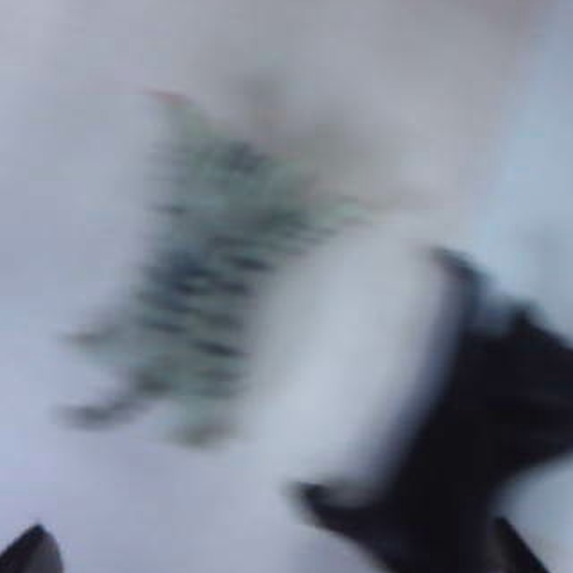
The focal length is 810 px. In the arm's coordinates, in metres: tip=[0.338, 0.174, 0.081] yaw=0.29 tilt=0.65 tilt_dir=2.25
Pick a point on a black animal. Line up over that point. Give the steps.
Black animal: at (487, 448)
Where the gripper would land: (379, 449)
Error right in the image: about 0.018 m
Error up in the image: about 0.002 m
Image right, in the arm's axes = (cos(yaw), sin(yaw)) = (cos(0.29), sin(0.29)) = (0.958, 0.286)
Image up, in the arm's axes = (-sin(yaw), cos(yaw)) = (-0.286, 0.958)
Move = error right * image right + error up * image up = 0.018 * (0.958, 0.286) + 0.002 * (-0.286, 0.958) = (0.017, 0.007) m
Target = tip + move = (0.338, 0.174) + (0.017, 0.007) = (0.355, 0.181) m
Length of the move = sqrt(0.017^2 + 0.007^2) = 0.018 m
Lined up already (within 0.02 m)? 0.018 < 0.02, so yes
